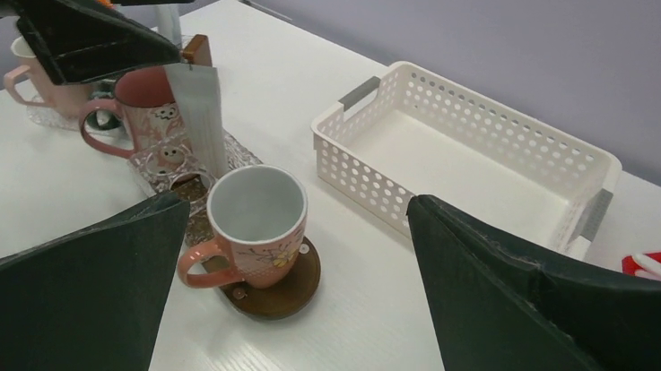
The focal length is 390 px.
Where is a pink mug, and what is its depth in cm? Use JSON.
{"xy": [257, 195], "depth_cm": 35.2}
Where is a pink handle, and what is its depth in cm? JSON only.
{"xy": [9, 79], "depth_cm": 47.4}
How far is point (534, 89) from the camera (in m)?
0.577
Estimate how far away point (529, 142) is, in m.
0.487
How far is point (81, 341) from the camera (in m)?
0.079
